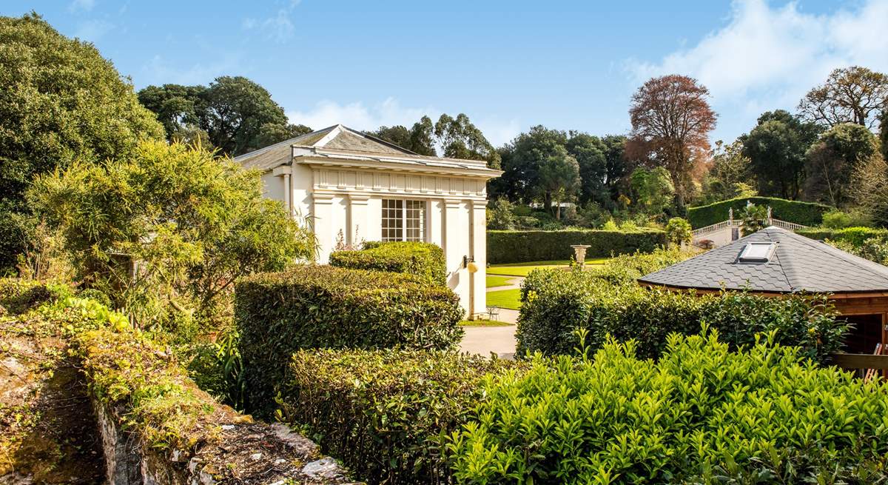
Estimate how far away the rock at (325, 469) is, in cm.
240.2
